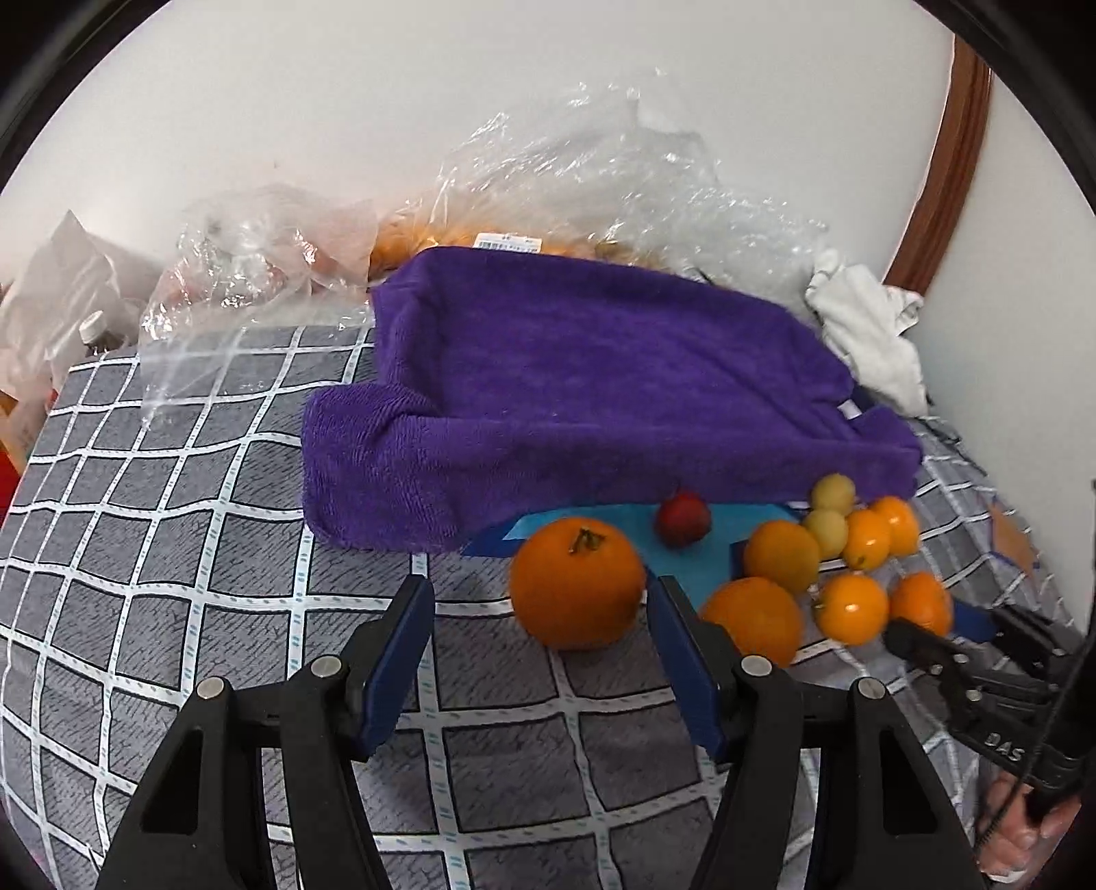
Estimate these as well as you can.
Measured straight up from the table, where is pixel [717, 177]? approx. 12.9 cm
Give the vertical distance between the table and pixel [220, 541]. approx. 0.0 cm
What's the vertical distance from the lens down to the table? approx. 13.1 cm
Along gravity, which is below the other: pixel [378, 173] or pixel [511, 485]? pixel [511, 485]
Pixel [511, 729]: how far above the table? approx. 0.0 cm
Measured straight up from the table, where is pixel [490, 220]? approx. 3.7 cm
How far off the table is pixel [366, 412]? approx. 3.7 cm
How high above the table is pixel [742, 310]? approx. 2.1 cm
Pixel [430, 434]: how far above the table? approx. 3.4 cm
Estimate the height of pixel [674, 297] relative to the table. approx. 1.7 cm
